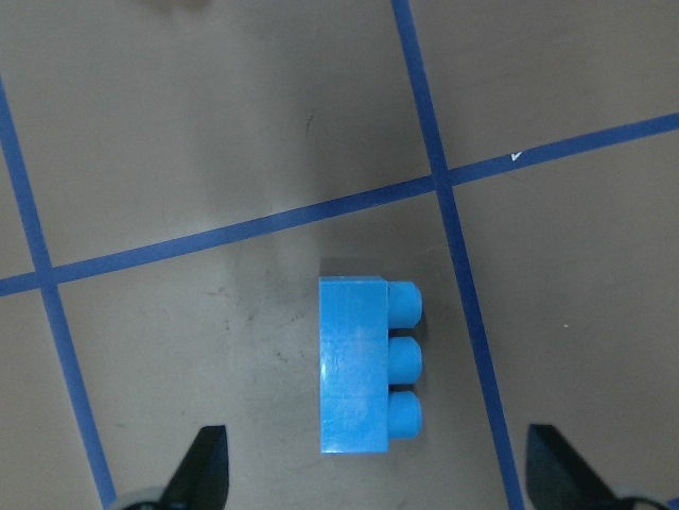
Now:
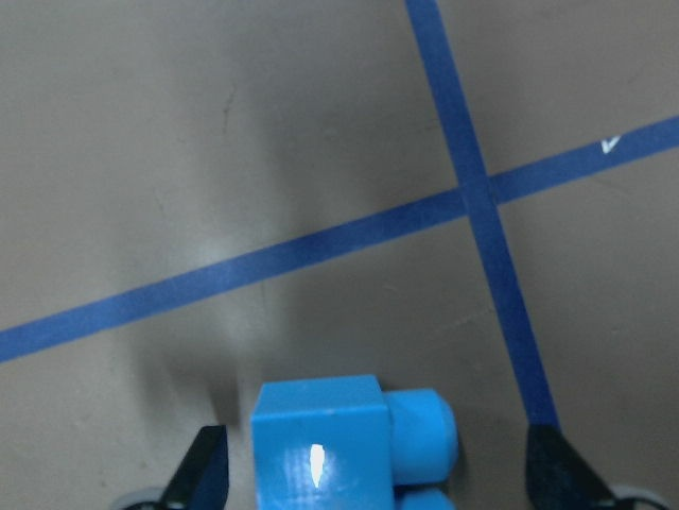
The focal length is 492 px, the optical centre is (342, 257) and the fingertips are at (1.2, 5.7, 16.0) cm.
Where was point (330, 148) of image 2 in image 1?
[363, 148]
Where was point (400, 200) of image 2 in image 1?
[399, 180]
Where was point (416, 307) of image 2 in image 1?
[404, 240]
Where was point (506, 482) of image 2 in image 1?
[449, 342]
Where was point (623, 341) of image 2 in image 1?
[517, 267]
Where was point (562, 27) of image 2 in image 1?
[493, 89]
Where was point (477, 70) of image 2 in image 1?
[445, 111]
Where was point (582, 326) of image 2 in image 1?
[495, 257]
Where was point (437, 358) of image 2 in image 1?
[415, 268]
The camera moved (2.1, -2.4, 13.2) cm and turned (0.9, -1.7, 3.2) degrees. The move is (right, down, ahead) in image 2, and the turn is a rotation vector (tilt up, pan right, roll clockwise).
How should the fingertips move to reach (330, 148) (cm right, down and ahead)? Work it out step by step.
Same point in image 1: (363, 148)
Lens distortion: small
Corrected for the turn = (363, 148) rotated by (-0.9, 1.7, -3.2) degrees = (372, 155)
Disparity in x = 372 - 330 = 42 px
Pixels from centre = 372 - 342 = 30 px
Depth = (focal length * move right - pixels from centre * move ahead) / disparity = (492 * 2.1 - 30 * 13.2) / 42 = (1033.2 - 396) / 42 = 637.2 / 42 = 15.2 cm
Right of the camera = (x - centre x) * depth / focal length = (330 - 342) * 15.2 / 492 = -0.4 cm
Down from the camera = (y - centre y) * depth / focal length = (148 - 257) * 15.2 / 492 = -3.4 cm
Offset = (right, down, depth) - fingertips = (-0.4, -3.4, 15.2) - (1.2, 5.7, 16.0) = (-1.6, -9.1, -0.8) cm
Between the fingers? no
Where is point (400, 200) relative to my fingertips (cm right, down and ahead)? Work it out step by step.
Same point in image 1: (399, 180)
Lens distortion: small, but there's too little parallax to triangulate reliably
Estimated depth ≈ 16.2 cm
Right of the camera = (x - centre x) * depth / focal length = (400 - 342) * 16.2 / 492 = 1.9 cm
Down from the camera = (y - centre y) * depth / focal length = (200 - 257) * 16.2 / 492 = -1.9 cm
Offset = (right, down, depth) - fingertips = (1.9, -1.9, 16.2) - (1.2, 5.7, 16.0) = (0.7, -7.6, 0.2) cm
Between the fingers? no
